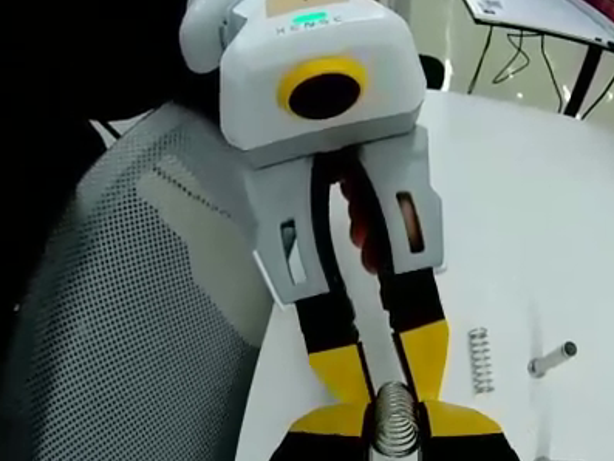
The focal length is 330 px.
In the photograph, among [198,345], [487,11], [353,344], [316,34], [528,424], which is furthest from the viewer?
[487,11]

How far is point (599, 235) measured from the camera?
0.817 feet

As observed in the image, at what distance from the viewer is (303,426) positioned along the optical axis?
3.38 inches

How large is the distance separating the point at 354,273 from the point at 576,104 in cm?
70.9

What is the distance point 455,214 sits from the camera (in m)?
0.30

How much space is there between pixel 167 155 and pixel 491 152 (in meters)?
0.35

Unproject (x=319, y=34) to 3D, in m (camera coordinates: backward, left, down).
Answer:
(-0.077, 0.000, -0.052)

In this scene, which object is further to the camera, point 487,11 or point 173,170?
point 487,11

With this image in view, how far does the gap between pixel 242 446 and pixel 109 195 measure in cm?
20.4

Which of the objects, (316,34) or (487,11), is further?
(487,11)

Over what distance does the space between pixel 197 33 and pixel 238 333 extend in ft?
0.83

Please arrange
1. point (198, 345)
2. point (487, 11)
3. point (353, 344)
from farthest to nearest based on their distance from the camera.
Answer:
point (487, 11) > point (198, 345) > point (353, 344)

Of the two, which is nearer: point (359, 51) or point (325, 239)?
point (359, 51)

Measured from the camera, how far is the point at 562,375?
18.4 centimetres

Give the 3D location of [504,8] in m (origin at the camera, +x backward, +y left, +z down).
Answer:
(-0.340, -0.263, -0.345)

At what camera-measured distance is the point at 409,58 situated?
8.6cm

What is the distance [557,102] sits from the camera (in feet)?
4.77

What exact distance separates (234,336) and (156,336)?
0.08 m

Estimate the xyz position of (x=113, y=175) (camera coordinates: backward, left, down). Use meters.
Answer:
(-0.198, 0.136, -0.040)

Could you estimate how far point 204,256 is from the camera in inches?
10.45

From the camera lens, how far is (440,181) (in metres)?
0.33

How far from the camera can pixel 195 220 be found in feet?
0.85

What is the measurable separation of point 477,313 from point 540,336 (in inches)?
2.40
